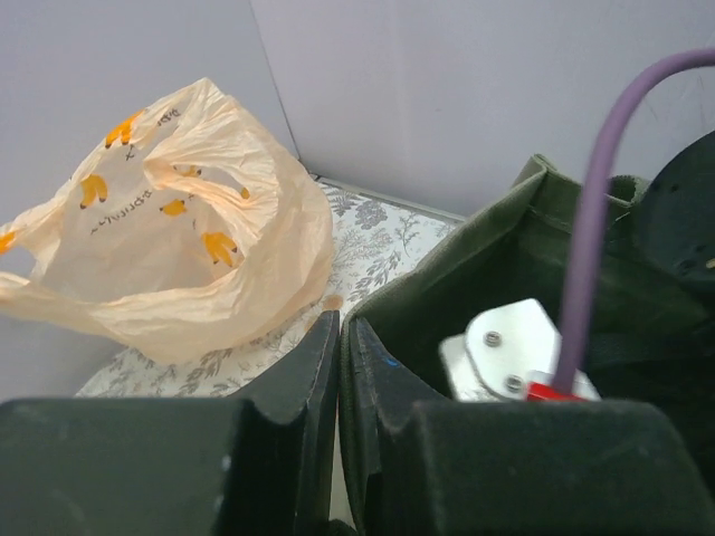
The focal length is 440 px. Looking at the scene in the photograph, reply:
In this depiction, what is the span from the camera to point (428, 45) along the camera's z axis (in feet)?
1.770

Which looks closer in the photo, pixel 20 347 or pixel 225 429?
pixel 225 429

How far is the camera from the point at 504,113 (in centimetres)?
54.8

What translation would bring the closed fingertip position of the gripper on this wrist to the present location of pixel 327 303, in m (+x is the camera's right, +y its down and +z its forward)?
(-0.027, 0.025, 0.458)

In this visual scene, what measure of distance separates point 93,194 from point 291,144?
1.376 feet

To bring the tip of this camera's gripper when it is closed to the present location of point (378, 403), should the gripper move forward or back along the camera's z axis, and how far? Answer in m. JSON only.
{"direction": "back", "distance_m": 0.073}

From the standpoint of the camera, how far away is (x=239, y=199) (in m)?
0.425

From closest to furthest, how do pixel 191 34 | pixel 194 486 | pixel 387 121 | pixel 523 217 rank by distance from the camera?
1. pixel 194 486
2. pixel 523 217
3. pixel 191 34
4. pixel 387 121

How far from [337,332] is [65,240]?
1.465 feet

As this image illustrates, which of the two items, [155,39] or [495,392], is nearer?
[495,392]

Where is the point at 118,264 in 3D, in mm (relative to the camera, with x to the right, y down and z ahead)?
(-290, -10, 549)

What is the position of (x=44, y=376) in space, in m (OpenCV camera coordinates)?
(-0.395, 0.136, 0.561)

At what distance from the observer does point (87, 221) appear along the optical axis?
47.3cm

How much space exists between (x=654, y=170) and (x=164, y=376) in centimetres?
65.0

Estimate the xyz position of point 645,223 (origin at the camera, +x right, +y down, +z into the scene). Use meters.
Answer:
(0.099, -0.016, 0.144)

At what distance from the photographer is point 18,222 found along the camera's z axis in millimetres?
431

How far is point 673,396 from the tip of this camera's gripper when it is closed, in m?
0.144

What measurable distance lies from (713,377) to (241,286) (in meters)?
0.351

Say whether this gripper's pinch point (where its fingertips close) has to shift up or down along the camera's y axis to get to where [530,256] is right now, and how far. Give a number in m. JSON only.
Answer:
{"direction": "up", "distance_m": 0.026}

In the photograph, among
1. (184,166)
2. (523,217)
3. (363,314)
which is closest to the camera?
(363,314)

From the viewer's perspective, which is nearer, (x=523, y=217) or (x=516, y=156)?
(x=523, y=217)

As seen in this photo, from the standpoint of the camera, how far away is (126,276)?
0.560m

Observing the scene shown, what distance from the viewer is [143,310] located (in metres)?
0.442

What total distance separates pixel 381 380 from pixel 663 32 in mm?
491

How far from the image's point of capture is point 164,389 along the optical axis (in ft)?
1.848

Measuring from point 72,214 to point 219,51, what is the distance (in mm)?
327

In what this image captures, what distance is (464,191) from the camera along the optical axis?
0.676 m
